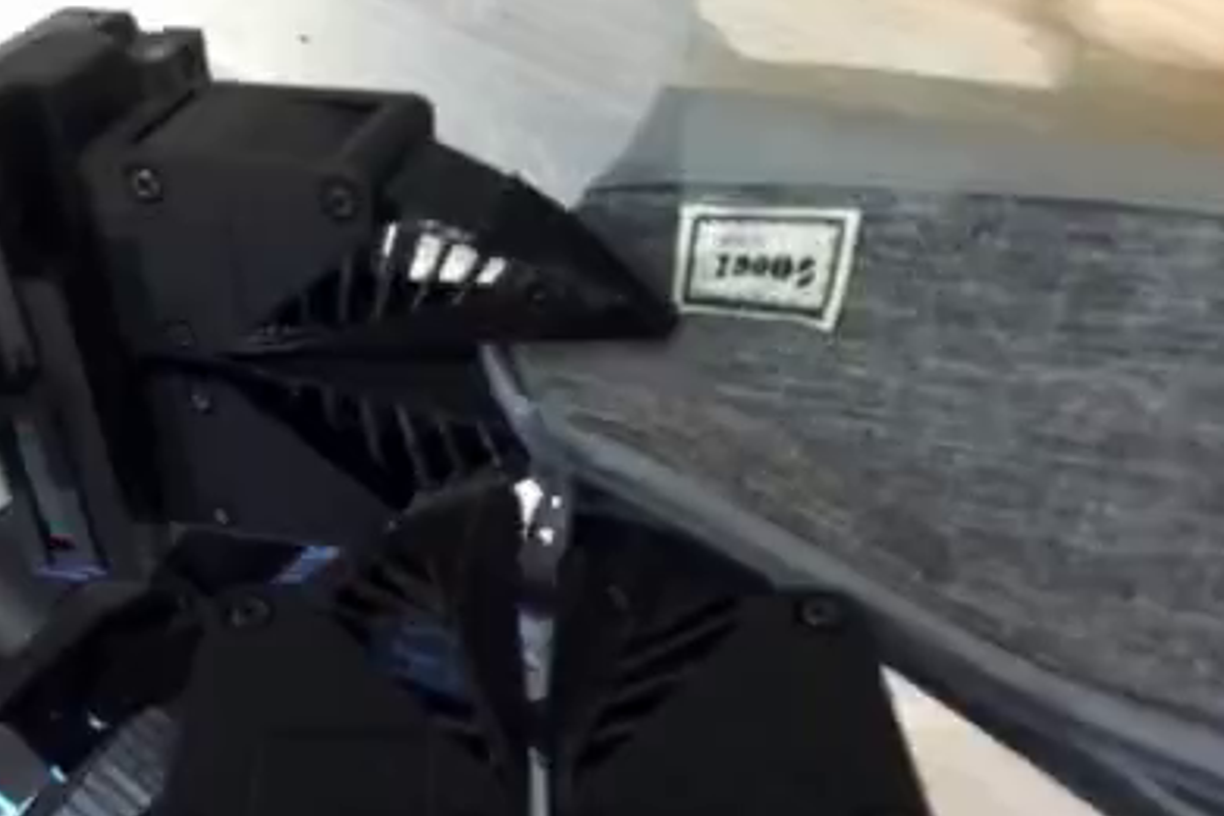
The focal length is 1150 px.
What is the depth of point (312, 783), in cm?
11.9
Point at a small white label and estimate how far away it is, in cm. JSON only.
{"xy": [770, 255], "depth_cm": 20.5}
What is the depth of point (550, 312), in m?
0.21
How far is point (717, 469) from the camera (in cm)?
18.6
